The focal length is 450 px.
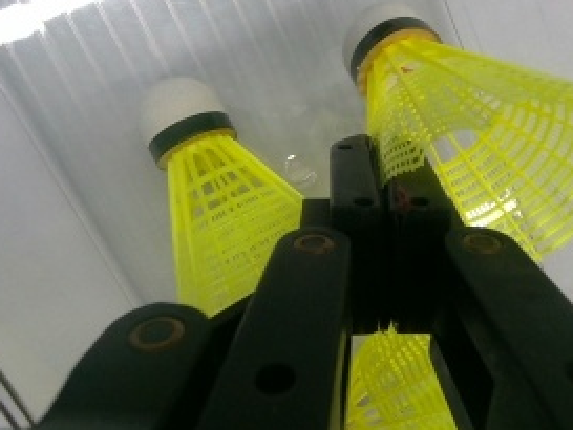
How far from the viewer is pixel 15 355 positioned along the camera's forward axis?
0.591 feet

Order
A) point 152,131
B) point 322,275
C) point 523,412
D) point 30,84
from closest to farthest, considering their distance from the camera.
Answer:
1. point 523,412
2. point 322,275
3. point 152,131
4. point 30,84

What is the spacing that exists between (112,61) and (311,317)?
135 millimetres

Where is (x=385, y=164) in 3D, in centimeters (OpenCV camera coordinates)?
(2.3, -1.2, 10.3)

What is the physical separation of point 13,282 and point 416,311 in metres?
0.15

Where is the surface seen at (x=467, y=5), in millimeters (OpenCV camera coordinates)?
(69, -80, 163)

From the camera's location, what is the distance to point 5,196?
0.17 metres

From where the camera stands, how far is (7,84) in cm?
16.2

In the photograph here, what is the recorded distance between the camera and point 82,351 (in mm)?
181

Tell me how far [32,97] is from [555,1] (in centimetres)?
19.6

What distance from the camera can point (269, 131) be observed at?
16.8cm

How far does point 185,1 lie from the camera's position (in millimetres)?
159

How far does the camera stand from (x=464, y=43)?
166mm

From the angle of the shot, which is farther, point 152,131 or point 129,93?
point 129,93

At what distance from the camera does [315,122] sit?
0.551 ft

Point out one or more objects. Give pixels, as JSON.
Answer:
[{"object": "gripped shuttlecock", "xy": [389, 393]}]

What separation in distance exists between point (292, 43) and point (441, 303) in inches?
4.61

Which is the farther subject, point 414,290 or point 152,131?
point 152,131
